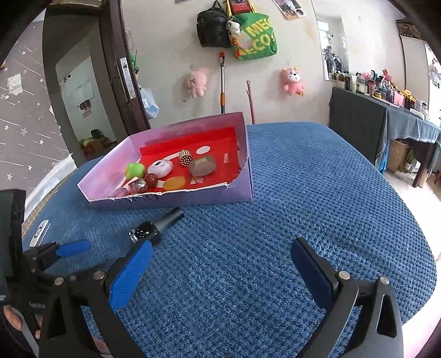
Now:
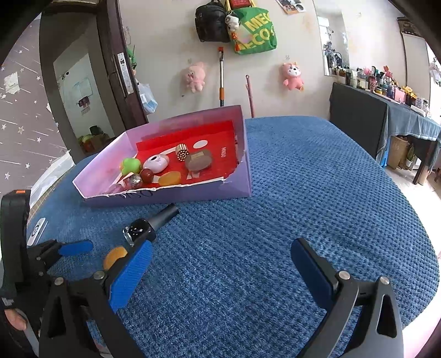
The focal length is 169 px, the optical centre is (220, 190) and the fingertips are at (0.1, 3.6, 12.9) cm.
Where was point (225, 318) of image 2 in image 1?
[230, 315]
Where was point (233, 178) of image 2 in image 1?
[236, 183]
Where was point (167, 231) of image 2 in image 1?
[172, 234]
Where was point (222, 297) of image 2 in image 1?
[227, 296]
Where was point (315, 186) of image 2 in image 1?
[314, 191]
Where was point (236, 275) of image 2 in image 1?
[240, 275]
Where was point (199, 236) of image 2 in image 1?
[204, 238]
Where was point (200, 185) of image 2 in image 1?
[204, 190]
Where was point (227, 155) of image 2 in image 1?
[229, 161]
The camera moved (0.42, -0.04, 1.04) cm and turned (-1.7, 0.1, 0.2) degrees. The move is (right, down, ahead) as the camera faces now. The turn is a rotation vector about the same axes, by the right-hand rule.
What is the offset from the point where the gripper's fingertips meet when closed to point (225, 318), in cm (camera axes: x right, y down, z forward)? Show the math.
In image 1: (230, 315)
Lens distortion: large, but it mostly cancels out here
With the camera's turn undone = (230, 315) rotated by (1.7, -0.1, -0.2) degrees = (230, 307)
Disparity in y = 307 - 318 = -11 px
Pixels from centre = 307 - 190 = 117 px
Depth = (focal length * move down - pixels from centre * move ahead) / disparity = (169 * (-0.04) - 117 * 1.04) / (-11) = (-6.76 - 121.68) / (-11) = -128.44 / (-11) = 11.7 cm
Right of the camera: about 0.4 cm
Down from the camera: about 11.2 cm
Offset = (right, down, depth) - fingertips = (0.4, 11.2, 11.7) - (0.1, 3.6, 12.9) = (0.3, 7.6, -1.2) cm
Would the fingertips close on that exact spot? no
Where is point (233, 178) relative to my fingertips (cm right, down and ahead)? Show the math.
In image 1: (236, 183)
Lens distortion: small
With the camera's turn undone = (236, 183) rotated by (1.7, -0.1, -0.2) degrees = (236, 178)
Disparity in x = 236 - 233 = 3 px, too small to triangulate
Estimated depth: about 19.0 cm
Right of the camera: about 1.4 cm
Down from the camera: about -1.5 cm
Offset = (right, down, depth) - fingertips = (1.4, -1.5, 19.0) - (0.1, 3.6, 12.9) = (1.3, -5.1, 6.1) cm
Would the fingertips close on that exact spot? no
